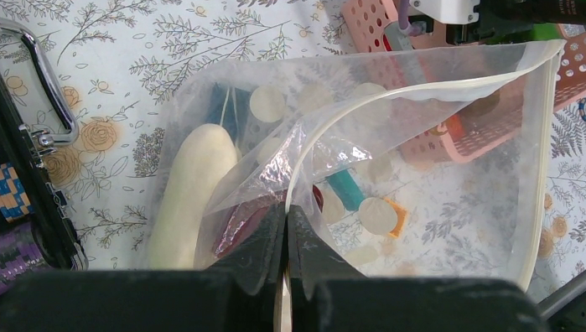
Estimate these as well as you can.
Relative to the camera, the bench located at (185,38) sits at a depth of 0.338 metres.
Depth-wise, pixel (97,226) exceeds pixel (292,234) by 0.184 metres.
The zip-top bag located at (438,214) lies at roughly 0.416 metres from the camera.
Relative to the camera, pixel (158,133) sits at a depth of 0.319 metres.
Comparing pixel (573,90) and pixel (88,180), the smaller distance from the camera belongs to pixel (88,180).
From the viewpoint of this photo, pixel (274,33) is 0.372 metres away.
